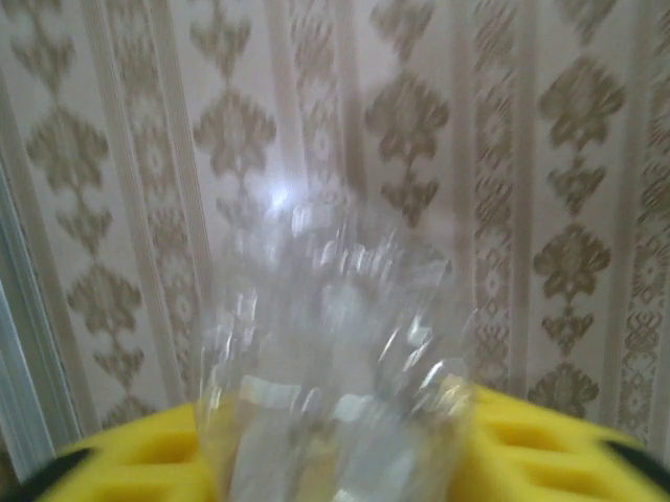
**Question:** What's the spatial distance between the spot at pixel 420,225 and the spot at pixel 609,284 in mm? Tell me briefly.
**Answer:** 183 millimetres

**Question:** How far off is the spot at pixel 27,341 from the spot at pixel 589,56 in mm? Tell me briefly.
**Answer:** roughly 525 millimetres

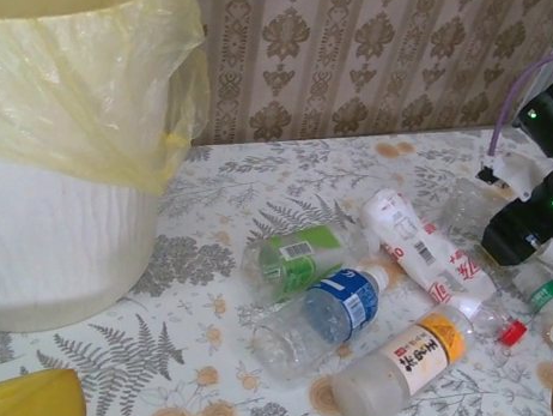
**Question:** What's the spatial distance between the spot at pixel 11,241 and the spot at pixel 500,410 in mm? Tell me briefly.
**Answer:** 466 millimetres

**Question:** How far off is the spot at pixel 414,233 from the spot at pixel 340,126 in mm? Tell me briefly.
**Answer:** roughly 276 millimetres

